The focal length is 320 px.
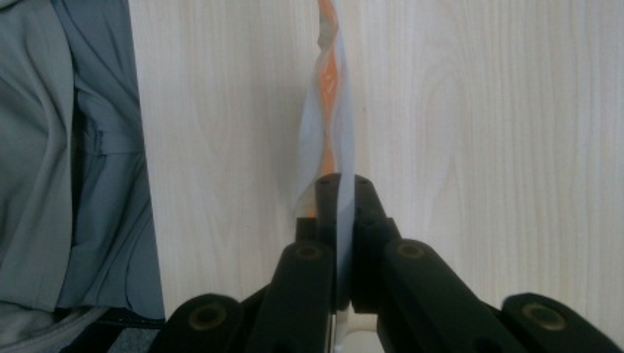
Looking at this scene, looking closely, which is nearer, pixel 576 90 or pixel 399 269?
pixel 399 269

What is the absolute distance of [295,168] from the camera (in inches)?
10.64

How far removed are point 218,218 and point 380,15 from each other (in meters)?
0.215

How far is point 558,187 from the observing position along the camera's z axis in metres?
0.265

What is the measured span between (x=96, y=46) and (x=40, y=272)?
0.761ft

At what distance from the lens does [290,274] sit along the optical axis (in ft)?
0.212

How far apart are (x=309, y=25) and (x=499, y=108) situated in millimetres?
169

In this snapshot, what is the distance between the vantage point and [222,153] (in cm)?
27.1

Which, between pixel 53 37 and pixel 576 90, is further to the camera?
pixel 53 37

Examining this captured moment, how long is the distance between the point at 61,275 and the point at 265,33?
31.2 cm

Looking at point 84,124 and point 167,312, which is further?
point 84,124

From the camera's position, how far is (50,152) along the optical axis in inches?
11.42

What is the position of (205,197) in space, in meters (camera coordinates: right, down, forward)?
(-0.091, 0.019, 0.275)

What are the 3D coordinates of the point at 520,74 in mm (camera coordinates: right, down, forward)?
(169, -83, 258)

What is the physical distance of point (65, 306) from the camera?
351 millimetres

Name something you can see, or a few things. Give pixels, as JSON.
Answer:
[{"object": "pouch", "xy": [328, 125]}]

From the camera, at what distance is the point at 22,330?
0.345 metres

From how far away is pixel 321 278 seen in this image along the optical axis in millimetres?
63
